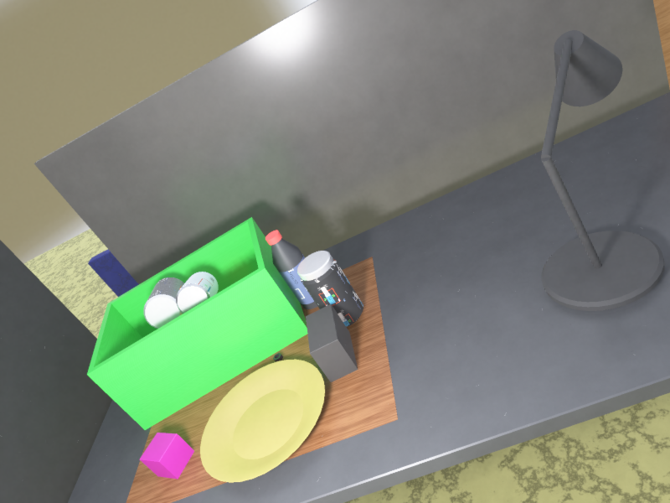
The depth offset of the bottle seen at (288, 267) relative to the box seen at (330, 343) is 18.9 cm.
Measured from the camera, pixel (302, 301) is 111.6 cm away.
The difference in camera distance, the jar seen at (330, 286) minus pixel (631, 348), is 26.8 cm.
Looking at pixel (264, 239) and pixel (288, 368), what sits nearer the lens is pixel (288, 368).
The picture puts pixel (440, 194) at a depth of 139.8 cm.
In this photo, of pixel (383, 499) and the cube seen at (167, 455), the more distant one is pixel (383, 499).
The distance of the cube seen at (167, 455) from the box seen at (330, 343) is about 33.3 cm.
Relative to the camera, pixel (124, 391) sits at a depth of 102.1 cm.
